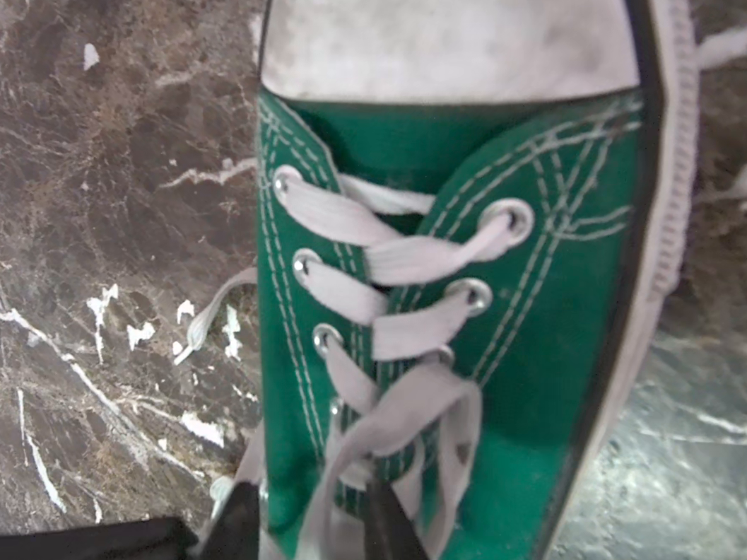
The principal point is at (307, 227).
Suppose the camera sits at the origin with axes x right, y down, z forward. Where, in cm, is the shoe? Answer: 2.8, -2.5, 7.9
